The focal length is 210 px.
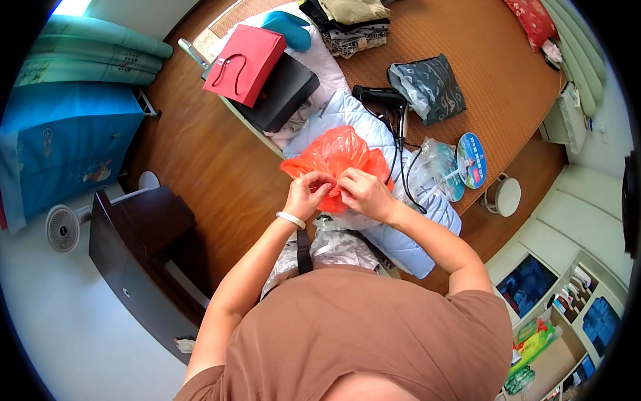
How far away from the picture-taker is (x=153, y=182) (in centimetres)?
134.2

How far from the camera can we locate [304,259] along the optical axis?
468 millimetres

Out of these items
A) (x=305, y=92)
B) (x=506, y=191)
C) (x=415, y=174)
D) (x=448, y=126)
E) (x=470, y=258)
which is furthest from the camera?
(x=506, y=191)

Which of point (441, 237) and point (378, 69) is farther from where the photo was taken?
point (378, 69)

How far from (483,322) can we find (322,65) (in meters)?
0.81

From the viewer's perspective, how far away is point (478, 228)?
1.07 m

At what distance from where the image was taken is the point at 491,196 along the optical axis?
107.3 centimetres

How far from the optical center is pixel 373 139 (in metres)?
0.62

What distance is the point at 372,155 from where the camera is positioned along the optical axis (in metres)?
0.58

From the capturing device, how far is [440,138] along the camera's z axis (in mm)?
717

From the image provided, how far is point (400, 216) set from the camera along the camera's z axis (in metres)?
0.38

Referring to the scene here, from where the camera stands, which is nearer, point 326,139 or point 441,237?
point 441,237

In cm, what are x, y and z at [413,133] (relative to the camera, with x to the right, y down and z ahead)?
(35.8, -25.9, 73.5)

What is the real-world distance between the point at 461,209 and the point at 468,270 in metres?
0.62

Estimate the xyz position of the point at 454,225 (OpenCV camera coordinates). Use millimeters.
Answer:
(509, 93, 681)

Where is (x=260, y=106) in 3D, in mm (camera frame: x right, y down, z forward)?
(-168, -265, 536)

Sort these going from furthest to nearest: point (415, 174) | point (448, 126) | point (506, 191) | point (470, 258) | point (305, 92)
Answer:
point (506, 191), point (448, 126), point (415, 174), point (305, 92), point (470, 258)

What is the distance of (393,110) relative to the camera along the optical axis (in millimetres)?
696

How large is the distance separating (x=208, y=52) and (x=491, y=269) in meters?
2.20

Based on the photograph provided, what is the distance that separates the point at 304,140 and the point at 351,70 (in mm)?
343

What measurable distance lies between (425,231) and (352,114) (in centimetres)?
42.5

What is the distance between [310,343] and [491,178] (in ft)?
3.28

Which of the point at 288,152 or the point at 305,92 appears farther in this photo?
the point at 288,152
